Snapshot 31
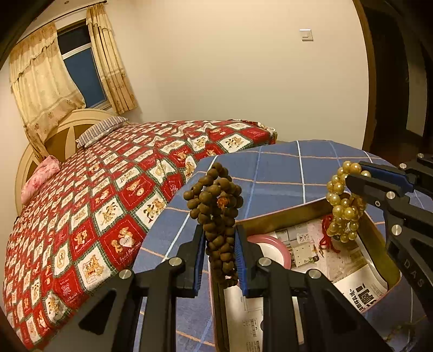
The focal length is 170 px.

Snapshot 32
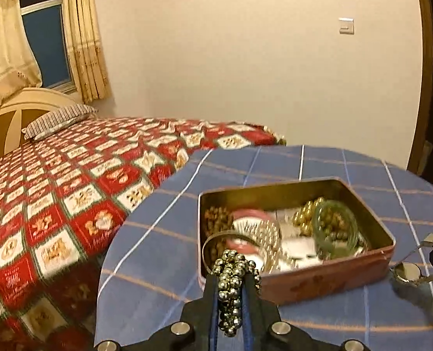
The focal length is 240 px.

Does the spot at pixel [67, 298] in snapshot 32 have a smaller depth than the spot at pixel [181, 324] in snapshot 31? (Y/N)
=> N
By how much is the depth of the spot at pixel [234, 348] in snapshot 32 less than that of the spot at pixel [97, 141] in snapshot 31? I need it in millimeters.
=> 1176 millimetres
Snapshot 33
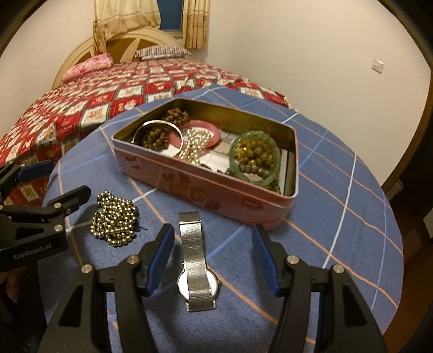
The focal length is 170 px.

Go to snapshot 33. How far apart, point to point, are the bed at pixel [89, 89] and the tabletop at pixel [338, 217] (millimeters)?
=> 969 millimetres
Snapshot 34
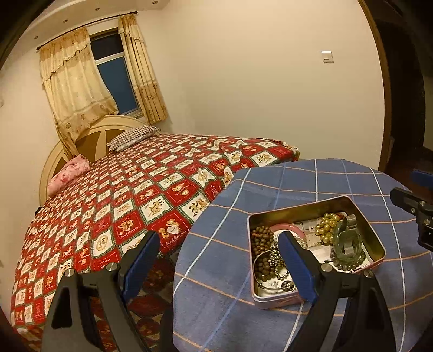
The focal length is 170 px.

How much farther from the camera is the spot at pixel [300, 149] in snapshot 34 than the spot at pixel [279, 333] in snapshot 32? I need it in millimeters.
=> 1387 millimetres
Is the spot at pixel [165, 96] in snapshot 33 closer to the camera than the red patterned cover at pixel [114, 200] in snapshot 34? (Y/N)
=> Y
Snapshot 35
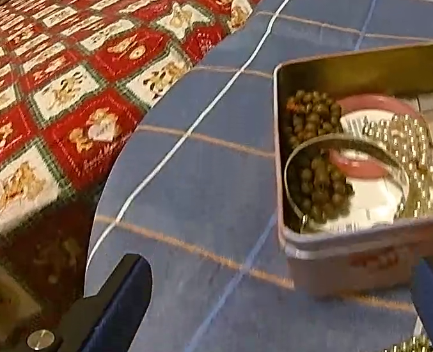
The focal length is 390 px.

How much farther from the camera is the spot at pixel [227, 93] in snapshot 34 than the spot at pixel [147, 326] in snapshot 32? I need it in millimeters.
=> 1534 millimetres
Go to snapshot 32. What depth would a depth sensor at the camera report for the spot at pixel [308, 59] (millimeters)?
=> 1279 millimetres
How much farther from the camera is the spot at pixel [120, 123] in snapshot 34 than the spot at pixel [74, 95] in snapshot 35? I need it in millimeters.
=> 1333 millimetres
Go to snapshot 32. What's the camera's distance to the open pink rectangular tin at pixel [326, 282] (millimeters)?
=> 189 millimetres
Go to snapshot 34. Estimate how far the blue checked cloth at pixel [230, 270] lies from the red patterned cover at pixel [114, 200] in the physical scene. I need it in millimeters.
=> 538 millimetres
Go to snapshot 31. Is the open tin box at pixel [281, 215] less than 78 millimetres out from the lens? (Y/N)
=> N
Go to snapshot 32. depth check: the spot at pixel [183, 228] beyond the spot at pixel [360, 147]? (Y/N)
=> N
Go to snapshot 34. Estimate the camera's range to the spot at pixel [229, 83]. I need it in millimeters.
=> 1613 millimetres
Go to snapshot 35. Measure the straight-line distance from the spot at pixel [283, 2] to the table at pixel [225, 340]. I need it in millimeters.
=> 356 millimetres
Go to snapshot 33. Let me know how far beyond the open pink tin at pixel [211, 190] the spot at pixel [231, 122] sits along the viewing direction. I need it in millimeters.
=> 110 millimetres
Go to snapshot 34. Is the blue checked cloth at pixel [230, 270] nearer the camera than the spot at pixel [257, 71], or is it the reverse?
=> the blue checked cloth at pixel [230, 270]
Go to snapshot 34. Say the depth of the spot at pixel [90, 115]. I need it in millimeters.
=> 1445 millimetres
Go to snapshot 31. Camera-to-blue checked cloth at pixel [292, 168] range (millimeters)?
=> 313 millimetres
